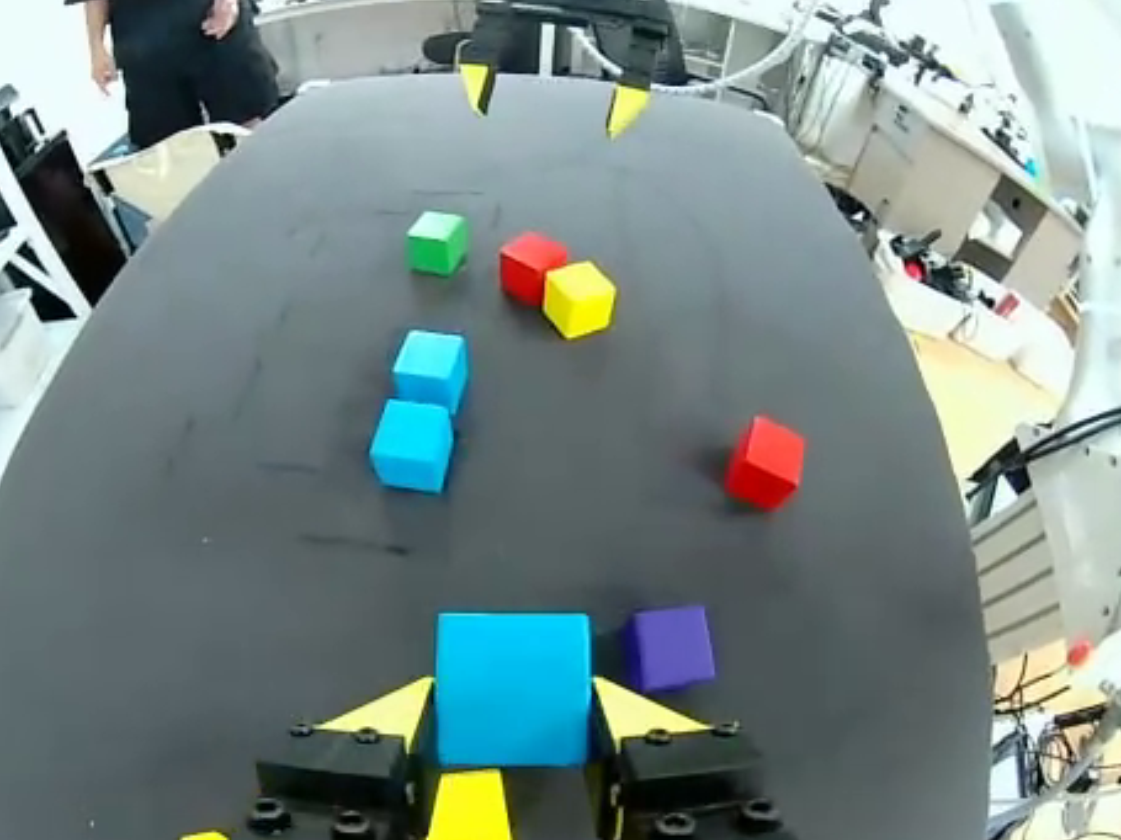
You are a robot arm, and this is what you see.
### Before I do anything, I need to know how wide the blue cube located at (513, 673) is. In centimeters, please. Roughly is fine. Answer in a sentence.
Measured across, the blue cube located at (513, 673) comes to 3 cm.

### Which is nearer to us in this shot, the yellow cube located at (577, 294) or the purple cube located at (666, 639)? Answer in a sentence.
Looking at the yellow cube located at (577, 294) and the purple cube located at (666, 639), what sits nearer the lens is the purple cube.

### What's nearer the camera in this picture, the red cube located at (769, 454) or the blue cube located at (513, 673)? Answer in a sentence.
Out of the red cube located at (769, 454) and the blue cube located at (513, 673), closest to the camera is the blue cube.

